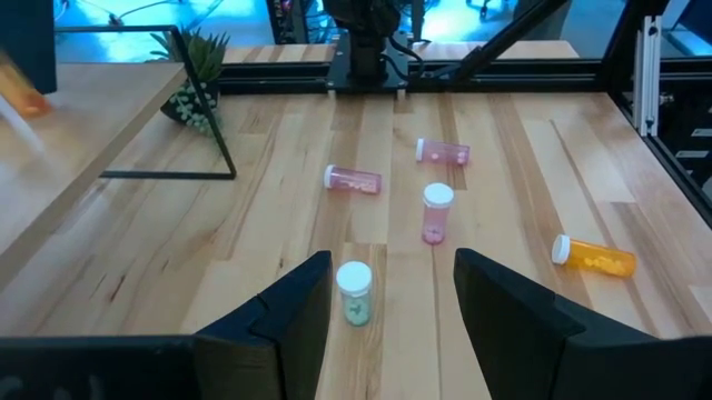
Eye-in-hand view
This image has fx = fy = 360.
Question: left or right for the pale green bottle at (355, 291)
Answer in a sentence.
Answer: The lateral correction needed for the pale green bottle at (355, 291) is to the left.

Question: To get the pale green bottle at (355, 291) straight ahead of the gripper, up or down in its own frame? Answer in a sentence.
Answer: In gripper coordinates, the vertical direction toward the pale green bottle at (355, 291) is down.

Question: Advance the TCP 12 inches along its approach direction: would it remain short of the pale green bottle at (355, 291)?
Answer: No

